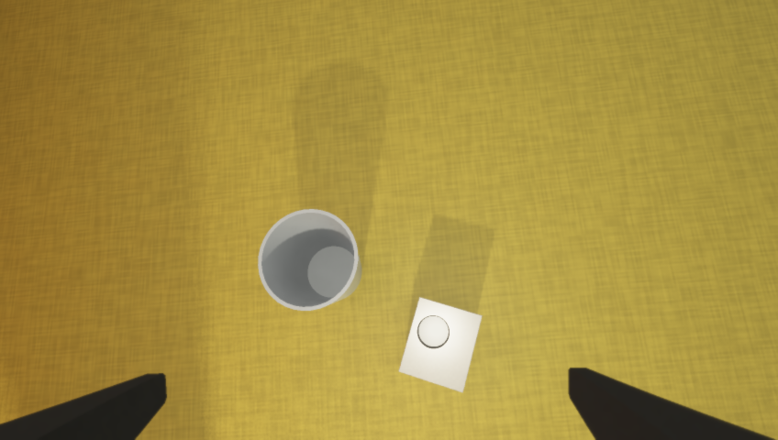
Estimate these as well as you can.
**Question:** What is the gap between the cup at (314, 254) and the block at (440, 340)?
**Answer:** 2 in.

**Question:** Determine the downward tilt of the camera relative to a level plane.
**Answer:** 75°.

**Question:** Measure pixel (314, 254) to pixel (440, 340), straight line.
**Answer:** 6 in.

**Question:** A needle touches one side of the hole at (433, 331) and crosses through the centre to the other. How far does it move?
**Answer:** 1 in.

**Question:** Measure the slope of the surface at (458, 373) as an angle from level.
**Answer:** 0°.

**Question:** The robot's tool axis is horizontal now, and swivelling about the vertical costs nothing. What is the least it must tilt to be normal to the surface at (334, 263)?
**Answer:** 90°.

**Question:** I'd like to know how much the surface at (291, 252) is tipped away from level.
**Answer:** 82°.

